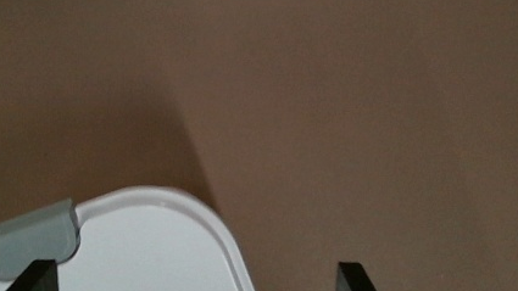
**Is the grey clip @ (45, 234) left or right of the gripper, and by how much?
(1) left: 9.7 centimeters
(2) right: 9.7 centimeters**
(1)

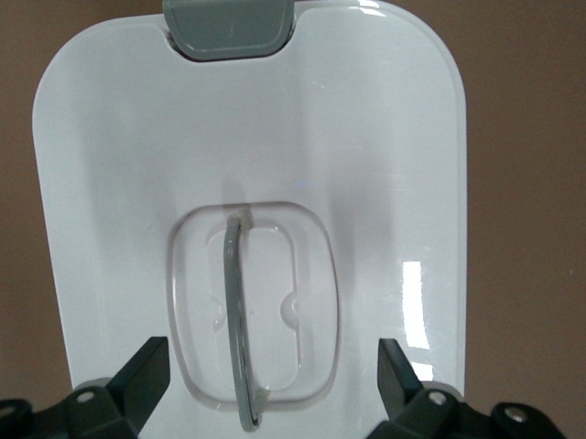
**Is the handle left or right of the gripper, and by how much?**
Left: 1.7 centimeters.

